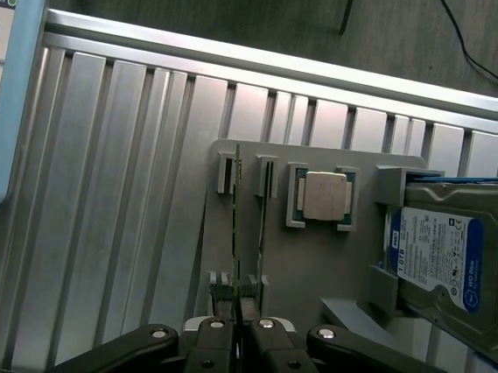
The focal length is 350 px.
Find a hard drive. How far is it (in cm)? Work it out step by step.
Position in the image: (442, 243)
Endpoints: (441, 183), (441, 328)
Size in pixels = 328 − 183 = 145 px
Real size ≈ 10.1 cm
Depth = focal length × real size / size in pixels = 350 × 10.1 / 145 = 24.4 cm
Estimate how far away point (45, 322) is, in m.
0.319
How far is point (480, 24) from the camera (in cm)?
125.3
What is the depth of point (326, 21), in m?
1.223
